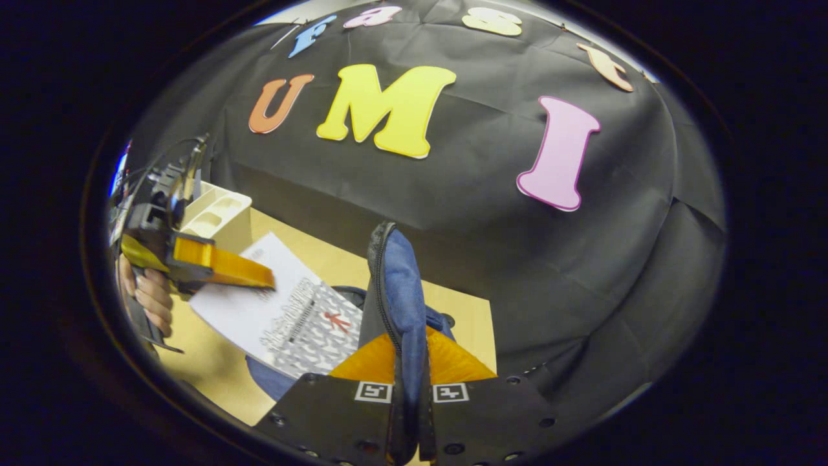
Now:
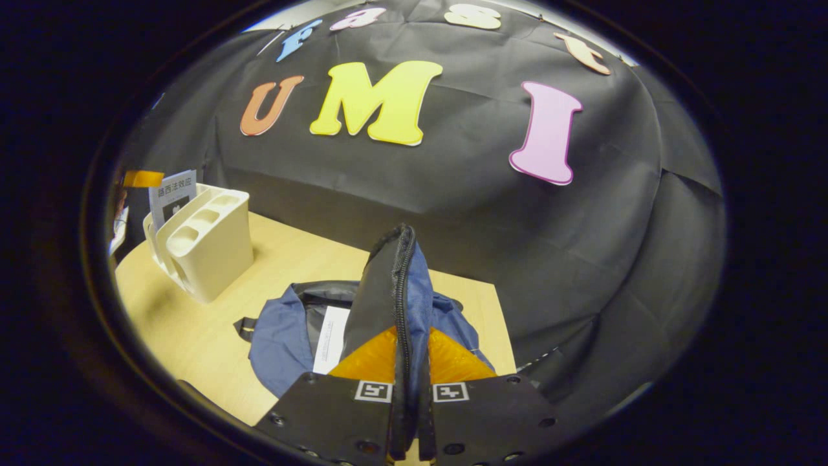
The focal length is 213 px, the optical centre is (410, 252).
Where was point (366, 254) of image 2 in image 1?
[364, 261]
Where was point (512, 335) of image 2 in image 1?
[498, 351]
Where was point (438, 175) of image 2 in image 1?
[442, 191]
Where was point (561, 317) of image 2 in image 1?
[551, 337]
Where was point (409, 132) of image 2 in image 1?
[416, 143]
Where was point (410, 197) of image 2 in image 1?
[412, 211]
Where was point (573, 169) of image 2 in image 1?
[582, 194]
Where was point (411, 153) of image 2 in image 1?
[417, 166]
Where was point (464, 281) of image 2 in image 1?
[460, 295]
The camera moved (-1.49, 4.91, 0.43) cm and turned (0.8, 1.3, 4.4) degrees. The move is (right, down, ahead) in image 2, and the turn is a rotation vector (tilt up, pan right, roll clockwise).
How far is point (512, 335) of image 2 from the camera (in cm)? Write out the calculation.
In image 1: (498, 351)
Lens distortion: too large to triangulate
Estimated depth: about 63.7 cm
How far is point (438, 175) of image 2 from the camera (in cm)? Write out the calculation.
In image 1: (442, 191)
Lens distortion: too large to triangulate
Estimated depth: about 48.6 cm
